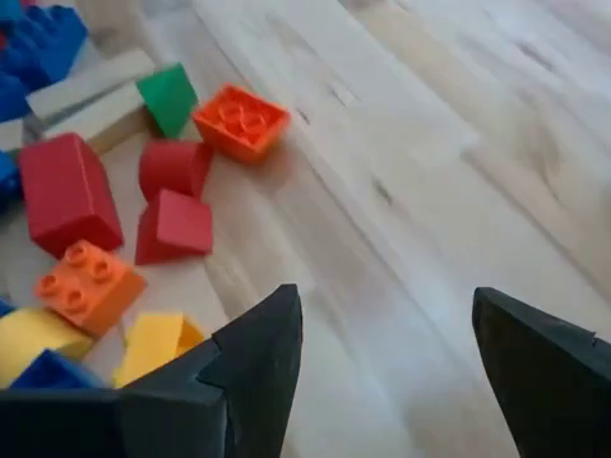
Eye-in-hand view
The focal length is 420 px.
### Hey, how wide's the orange block located at [89, 287], in inches? Use a full sentence.
To grasp the orange block located at [89, 287], the gripper must open about 1.4 inches.

